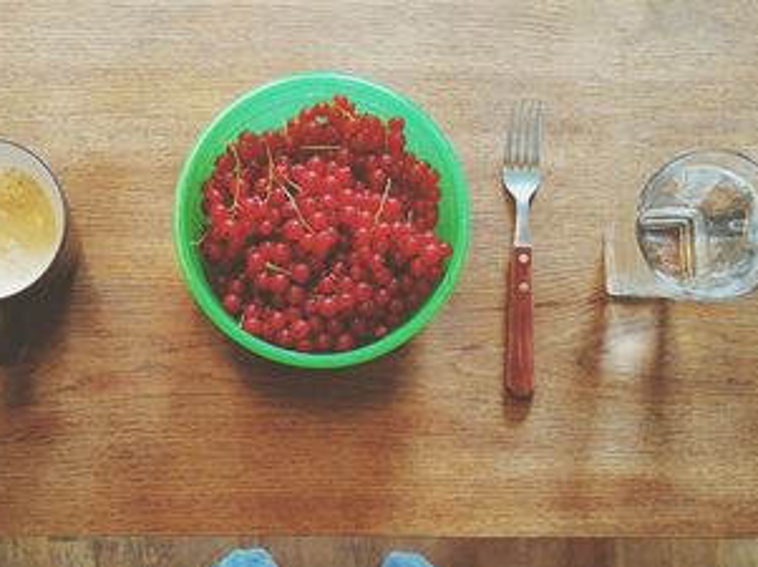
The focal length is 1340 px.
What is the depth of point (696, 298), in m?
0.91
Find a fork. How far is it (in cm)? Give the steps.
Pixel: (522, 243)
Edges: (520, 396), (525, 102)
Span in pixels = sqrt((525 - 520)^2 + (396 - 102)^2) = 294 px
True span ≈ 20.4 cm
Depth = focal length * true span / span in pixels = 1340 * 20.4 / 294 = 93.0 cm
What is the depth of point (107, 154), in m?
0.93
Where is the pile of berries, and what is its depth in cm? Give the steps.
Pixel: (323, 230)
Edges: (253, 333), (399, 119)
Span in pixels = sqrt((399 - 253)^2 + (333 - 119)^2) = 259 px
True span ≈ 16.7 cm
Depth = focal length * true span / span in pixels = 1340 * 16.7 / 259 = 86.4 cm
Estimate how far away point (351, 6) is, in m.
0.94
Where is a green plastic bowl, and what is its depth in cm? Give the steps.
Pixel: (278, 114)
Edges: (175, 205), (469, 195)
Span in pixels = sqrt((469 - 175)^2 + (205 - 195)^2) = 294 px
True span ≈ 19.8 cm
Depth = focal length * true span / span in pixels = 1340 * 19.8 / 294 = 90.2 cm
